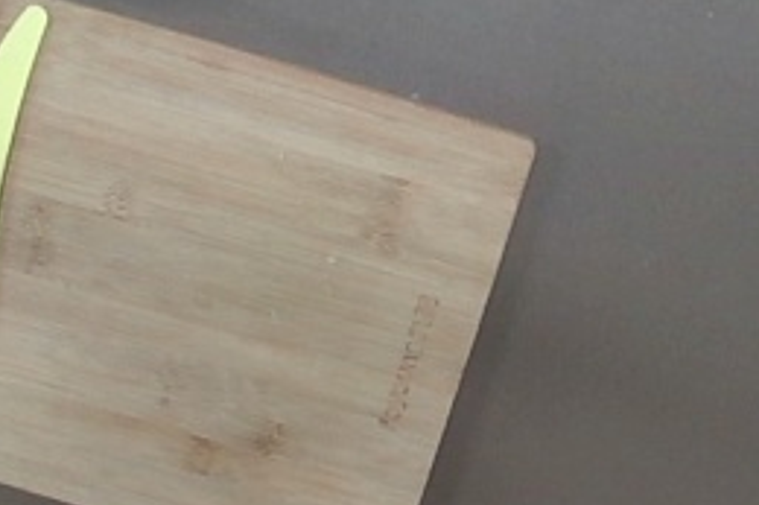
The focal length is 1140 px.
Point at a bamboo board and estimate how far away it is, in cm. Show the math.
Pixel: (153, 293)
Edges: (66, 501), (203, 42)
Span in the image = sqrt((203 - 66)^2 + (501 - 42)^2) = 479 px
Actual span: about 23.9 cm
Distance = focal length * actual span / span in the image = 1140 * 23.9 / 479 = 56.9 cm
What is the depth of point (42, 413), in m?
0.563
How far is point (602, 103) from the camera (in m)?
0.526
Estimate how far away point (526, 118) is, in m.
0.530
